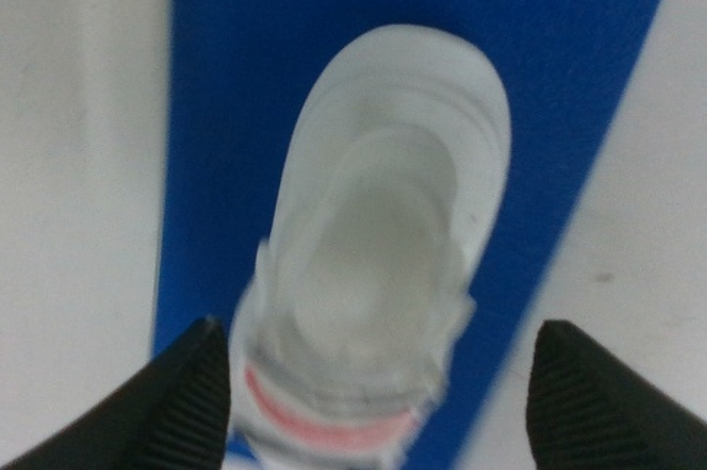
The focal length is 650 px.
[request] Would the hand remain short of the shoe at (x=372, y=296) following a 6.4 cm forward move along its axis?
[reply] nope
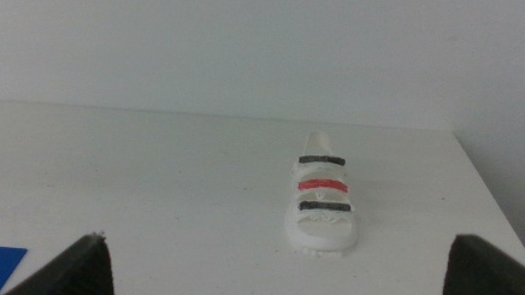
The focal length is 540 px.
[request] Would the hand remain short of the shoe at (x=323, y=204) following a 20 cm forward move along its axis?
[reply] yep
